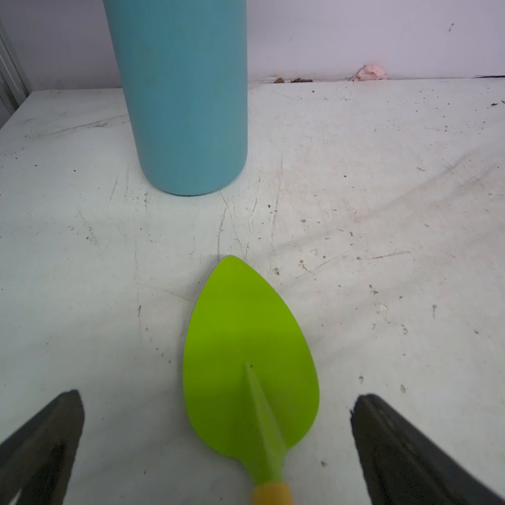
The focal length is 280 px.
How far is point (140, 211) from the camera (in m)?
0.233
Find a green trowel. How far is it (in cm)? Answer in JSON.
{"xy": [244, 341], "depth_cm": 15.9}
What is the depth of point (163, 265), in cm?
20.0
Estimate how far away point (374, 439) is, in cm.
8.3
